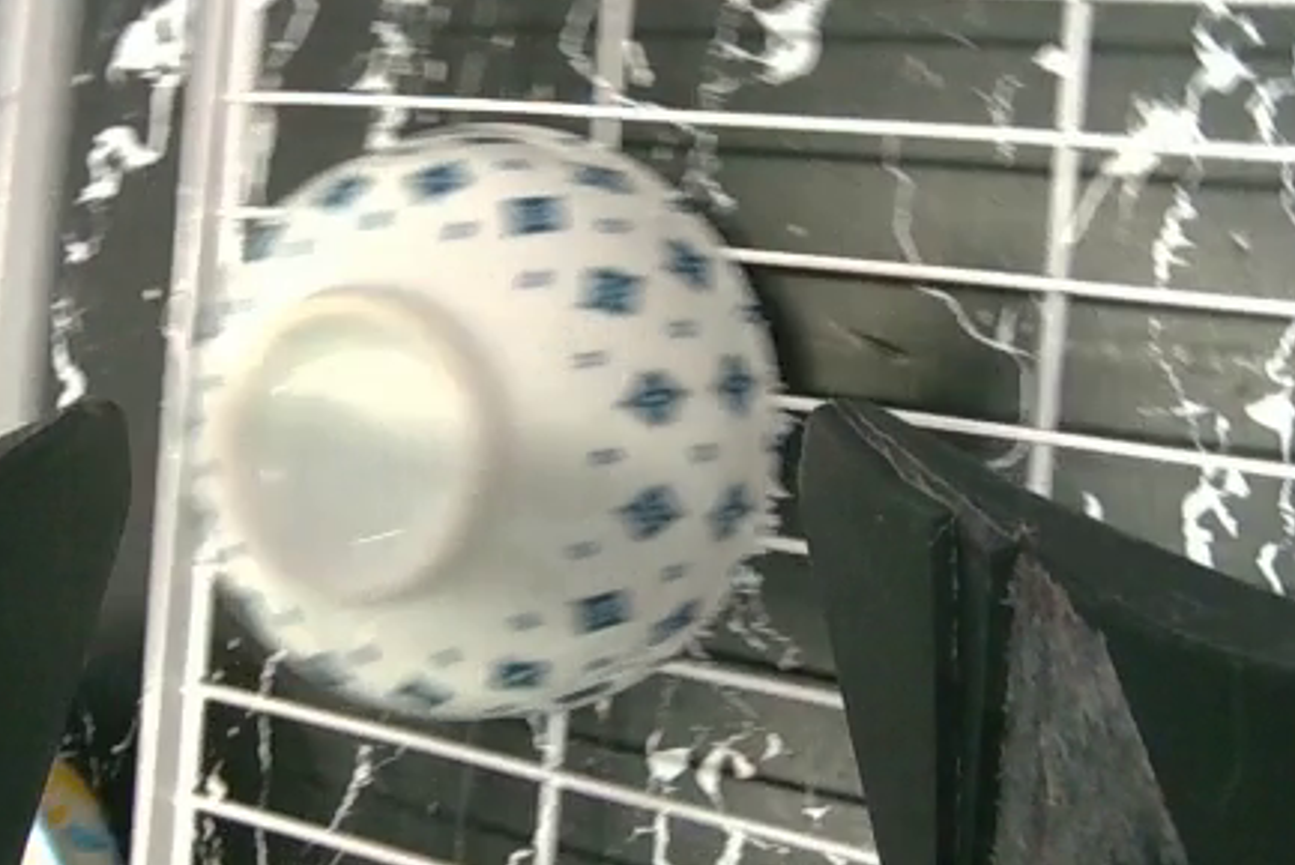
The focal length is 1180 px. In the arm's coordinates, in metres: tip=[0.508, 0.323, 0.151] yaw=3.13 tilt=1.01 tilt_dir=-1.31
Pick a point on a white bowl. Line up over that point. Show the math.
White bowl: at (488, 444)
Going straight down, the gripper lands at: (561, 413)
Error right in the image ≈ -0.009 m
Error up in the image ≈ -0.004 m
Image right, in the arm's axes = (cos(yaw), sin(yaw)) = (cos(3.13), sin(3.13)) = (-1.000, 0.012)
Image up, in the arm's axes = (-sin(yaw), cos(yaw)) = (-0.012, -1.000)
Move = error right × image right + error up × image up = -0.009 × (-1.000, 0.012) + (-0.004) × (-0.012, -1.000) = (0.009, 0.004) m
Target = tip + move = (0.508, 0.323) + (0.009, 0.004) = (0.517, 0.327) m
Distance to move = √(0.009² + 0.004²) = 0.010 m
Lined up before the move (within 0.02 m)? 0.010 < 0.02, so yes
